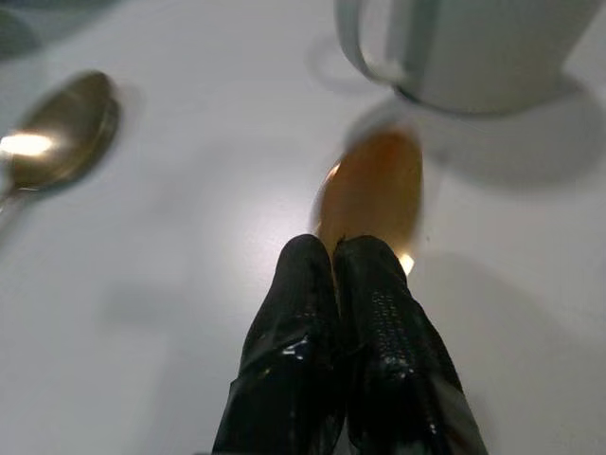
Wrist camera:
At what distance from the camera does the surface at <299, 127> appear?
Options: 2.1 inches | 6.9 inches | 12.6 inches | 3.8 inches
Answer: 6.9 inches
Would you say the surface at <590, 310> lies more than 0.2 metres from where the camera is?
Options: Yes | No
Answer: No
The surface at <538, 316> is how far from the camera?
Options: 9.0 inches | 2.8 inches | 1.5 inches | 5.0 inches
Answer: 5.0 inches
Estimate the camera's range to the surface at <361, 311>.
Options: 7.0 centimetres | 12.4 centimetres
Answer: 7.0 centimetres
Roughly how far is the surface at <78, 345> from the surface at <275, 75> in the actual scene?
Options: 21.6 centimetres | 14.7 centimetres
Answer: 14.7 centimetres
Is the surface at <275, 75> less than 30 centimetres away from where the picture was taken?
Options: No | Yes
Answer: Yes
